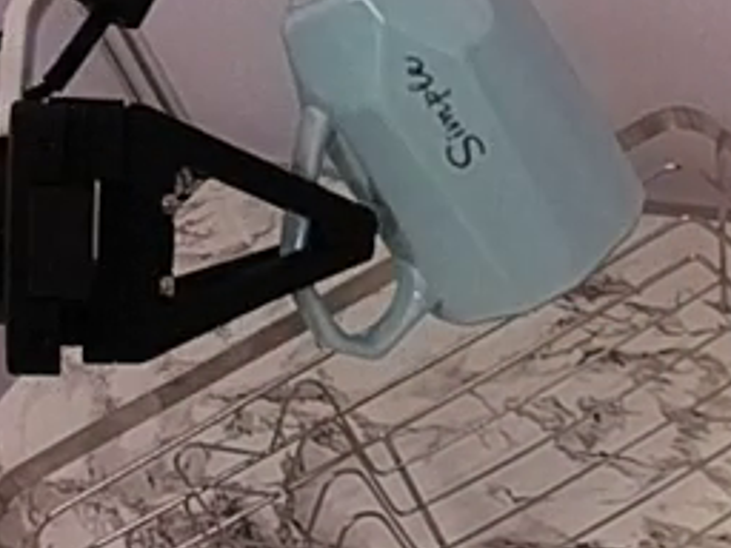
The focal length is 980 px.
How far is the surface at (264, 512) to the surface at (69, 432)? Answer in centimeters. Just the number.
19.5
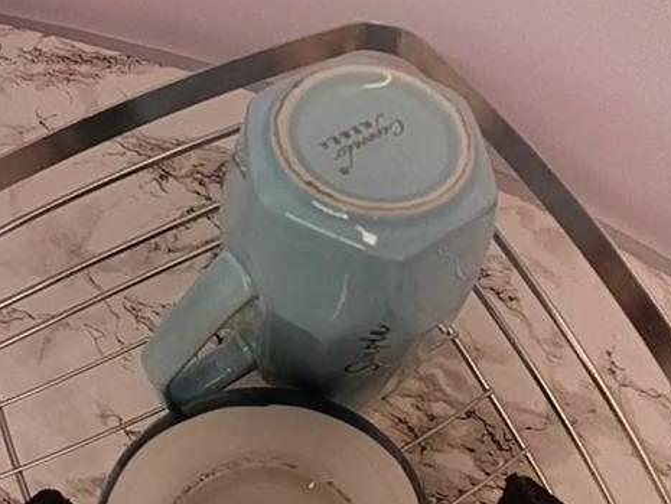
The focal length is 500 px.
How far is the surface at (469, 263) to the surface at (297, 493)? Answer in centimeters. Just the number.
7.1
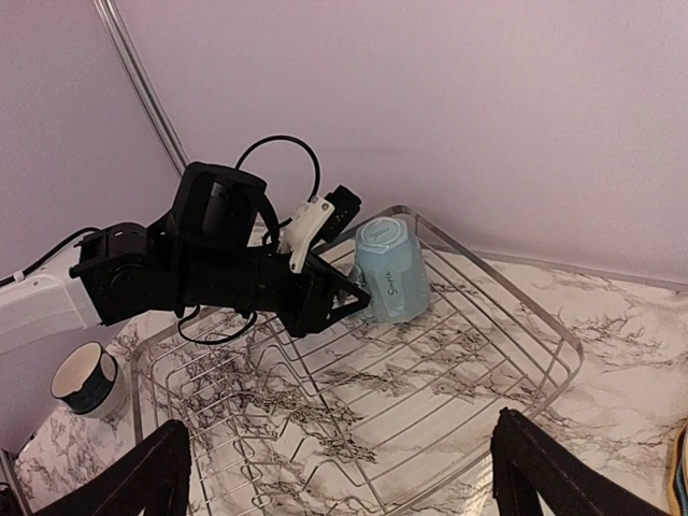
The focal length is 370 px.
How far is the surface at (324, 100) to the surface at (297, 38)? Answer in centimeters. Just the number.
10.0
